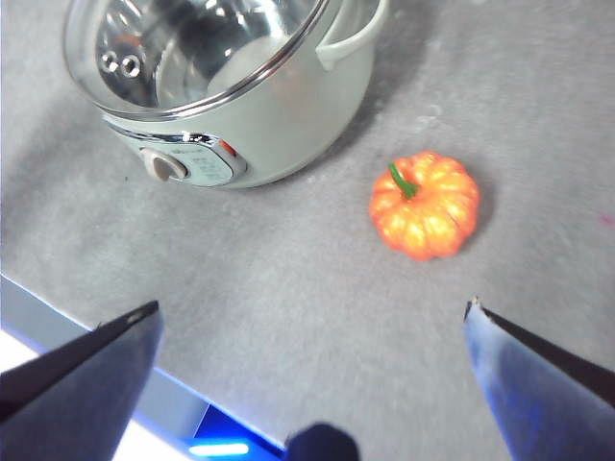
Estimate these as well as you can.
From where the picture was taken, pixel (22,403) is about 7.3 centimeters away.
From the lens, pixel (99,187) is about 48.6 centimeters away.
The camera sees pixel (398,212) at a depth of 32.0 centimeters.
Pixel (229,372) sits 37.1 centimeters from the camera.
From the look of it, pixel (345,333) is 35.3 centimeters from the camera.
The scene depth at pixel (478,282) is 33.6 centimeters.
The photo places pixel (499,157) at a depth of 36.4 centimeters.
